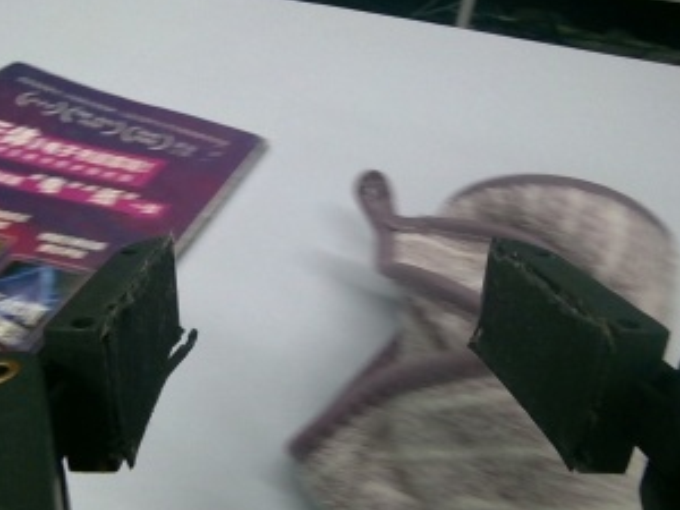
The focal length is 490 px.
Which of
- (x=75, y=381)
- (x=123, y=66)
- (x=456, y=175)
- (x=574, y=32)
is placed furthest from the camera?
(x=574, y=32)

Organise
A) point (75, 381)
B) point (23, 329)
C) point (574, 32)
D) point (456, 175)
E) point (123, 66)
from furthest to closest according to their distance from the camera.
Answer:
1. point (574, 32)
2. point (123, 66)
3. point (456, 175)
4. point (23, 329)
5. point (75, 381)

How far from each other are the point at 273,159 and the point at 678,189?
0.718 ft

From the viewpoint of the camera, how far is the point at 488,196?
19.8cm

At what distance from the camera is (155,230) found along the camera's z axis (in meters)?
0.223

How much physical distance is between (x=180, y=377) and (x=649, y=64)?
1.271 ft

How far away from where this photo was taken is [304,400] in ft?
0.601

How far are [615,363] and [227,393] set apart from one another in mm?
142

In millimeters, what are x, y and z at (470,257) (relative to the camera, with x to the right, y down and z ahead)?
(47, 1, 188)

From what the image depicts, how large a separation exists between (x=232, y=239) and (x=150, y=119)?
0.342ft

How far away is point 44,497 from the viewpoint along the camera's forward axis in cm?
4.4

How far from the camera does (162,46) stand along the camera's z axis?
35.3cm

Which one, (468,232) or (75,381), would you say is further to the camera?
(468,232)

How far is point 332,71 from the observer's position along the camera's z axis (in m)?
0.341

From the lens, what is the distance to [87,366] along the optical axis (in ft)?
0.210

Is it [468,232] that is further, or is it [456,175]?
[456,175]

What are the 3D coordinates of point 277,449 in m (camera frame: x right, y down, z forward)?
(-0.022, 0.068, 0.170)

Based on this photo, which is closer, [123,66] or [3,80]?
[3,80]

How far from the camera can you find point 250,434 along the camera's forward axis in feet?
0.567

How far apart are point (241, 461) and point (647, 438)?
0.131 meters

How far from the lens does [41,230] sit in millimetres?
217

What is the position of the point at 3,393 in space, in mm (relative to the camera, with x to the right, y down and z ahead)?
(-42, 17, 57)

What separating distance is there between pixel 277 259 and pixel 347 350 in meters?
0.056
